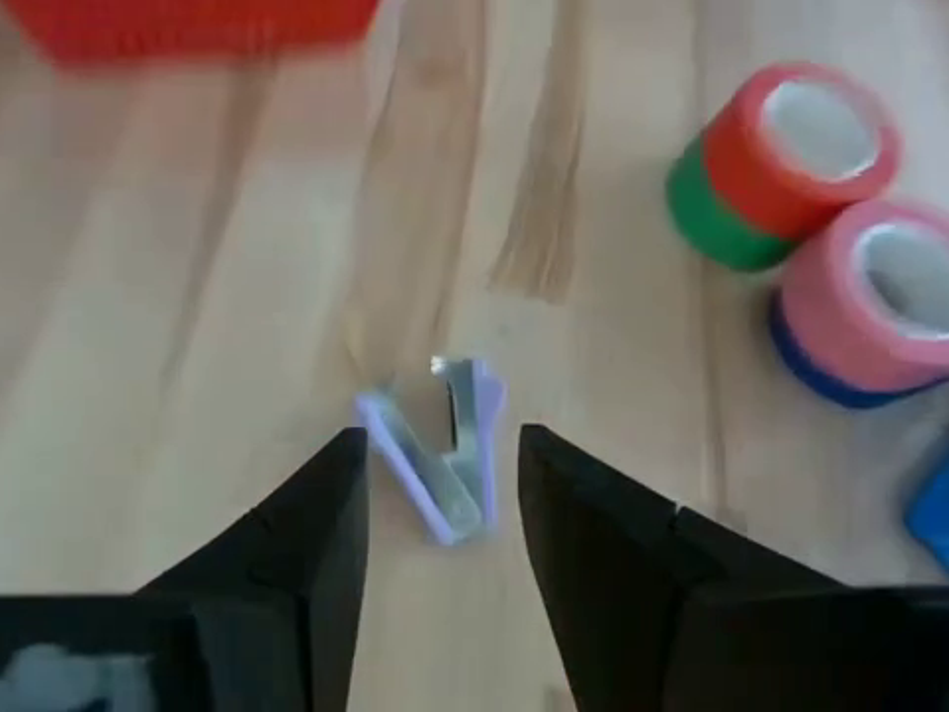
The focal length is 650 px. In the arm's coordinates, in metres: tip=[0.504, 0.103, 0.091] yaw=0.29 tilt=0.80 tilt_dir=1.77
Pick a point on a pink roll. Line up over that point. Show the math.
Pink roll: pixel (894, 297)
Where the gripper would land: (402, 550)
Offset right in the image ≈ 0.157 m
Offset up in the image ≈ 0.075 m
Image right, in the arm's axes = (cos(yaw), sin(yaw)) = (cos(0.29), sin(0.29)) = (0.958, 0.286)
Image up, in the arm's axes = (-sin(yaw), cos(yaw)) = (-0.286, 0.958)
Move = offset right × image right + offset up × image up = 0.157 × (0.958, 0.286) + 0.075 × (-0.286, 0.958) = (0.129, 0.117) m
Goal = tip + move = (0.504, 0.103) + (0.129, 0.117) = (0.633, 0.220) m
Length of the move = √(0.129² + 0.117²) = 0.174 m
Lined up to begin with (within 0.02 m)? 0.174 ≥ 0.02, so no
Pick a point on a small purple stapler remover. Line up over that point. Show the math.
Small purple stapler remover: pixel (439, 459)
Where the gripper would land: (402, 550)
Offset right in the image ≈ 0.011 m
Offset up in the image ≈ 0.025 m
Image right, in the arm's axes = (cos(yaw), sin(yaw)) = (cos(0.29), sin(0.29)) = (0.958, 0.286)
Image up, in the arm's axes = (-sin(yaw), cos(yaw)) = (-0.286, 0.958)
Move = offset right × image right + offset up × image up = 0.011 × (0.958, 0.286) + 0.025 × (-0.286, 0.958) = (0.003, 0.027) m
Goal = tip + move = (0.504, 0.103) + (0.003, 0.027) = (0.507, 0.130) m
Length of the move = √(0.003² + 0.027²) = 0.027 m
Lined up to begin with (within 0.02 m)? 0.027 ≥ 0.02, so no
